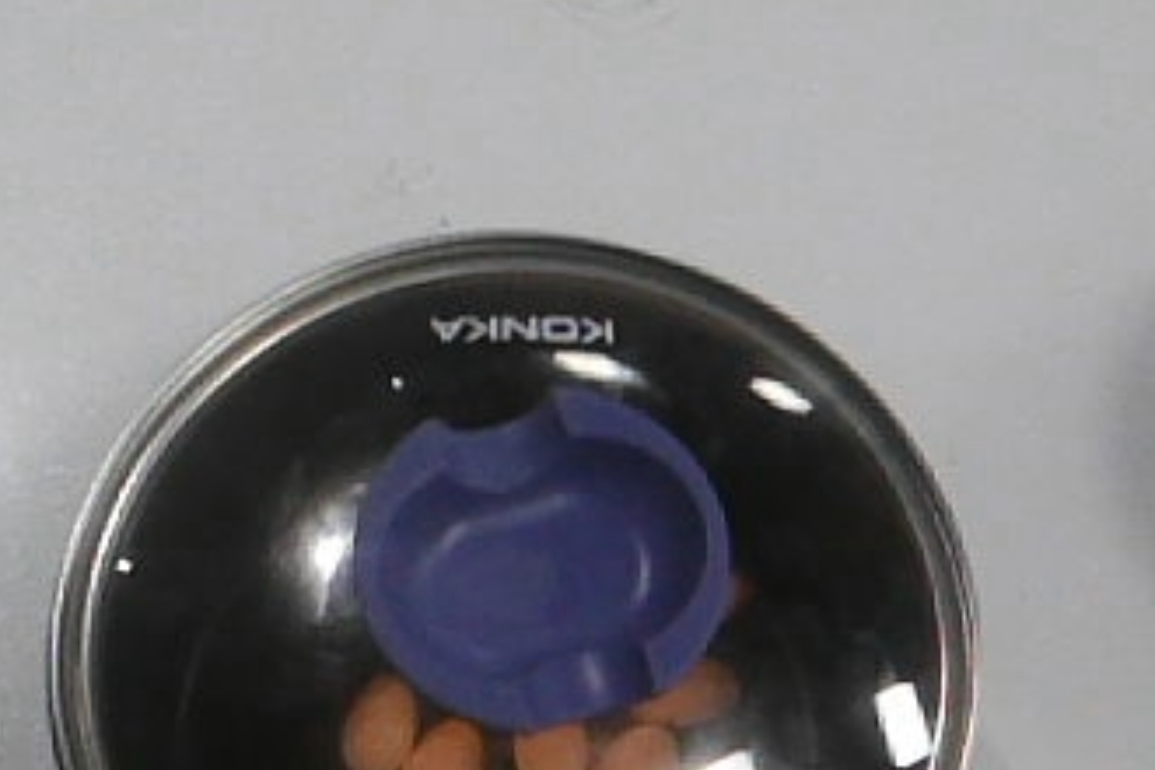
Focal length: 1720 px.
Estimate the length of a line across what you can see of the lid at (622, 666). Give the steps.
Physical size ≈ 16.7 cm
Edge pixels: (54, 666), (967, 666)
Size in pixels = 967 − 54 = 913 px
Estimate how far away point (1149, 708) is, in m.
0.426
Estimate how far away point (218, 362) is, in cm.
32.9
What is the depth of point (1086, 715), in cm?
42.4
